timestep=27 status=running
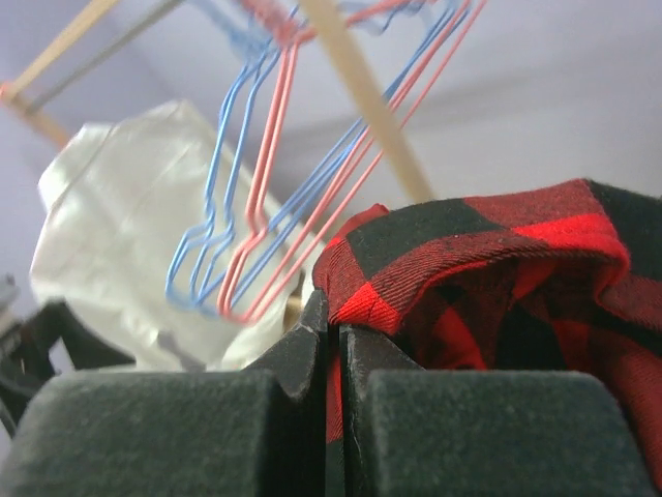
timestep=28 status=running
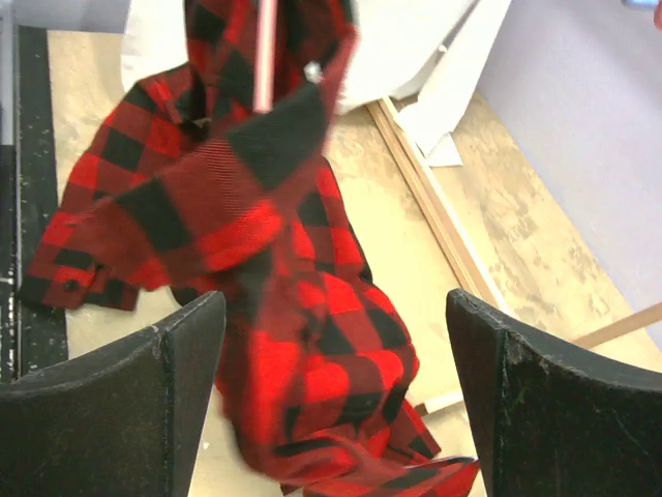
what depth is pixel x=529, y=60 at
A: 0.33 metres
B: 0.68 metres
B
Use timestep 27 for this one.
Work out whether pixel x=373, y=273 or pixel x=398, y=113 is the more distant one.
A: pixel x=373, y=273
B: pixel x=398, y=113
B
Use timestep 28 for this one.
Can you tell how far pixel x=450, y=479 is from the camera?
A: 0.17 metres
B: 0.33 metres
B
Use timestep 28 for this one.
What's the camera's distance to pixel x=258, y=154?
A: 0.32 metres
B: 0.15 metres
B
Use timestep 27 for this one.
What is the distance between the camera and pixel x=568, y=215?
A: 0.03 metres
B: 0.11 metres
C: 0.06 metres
B
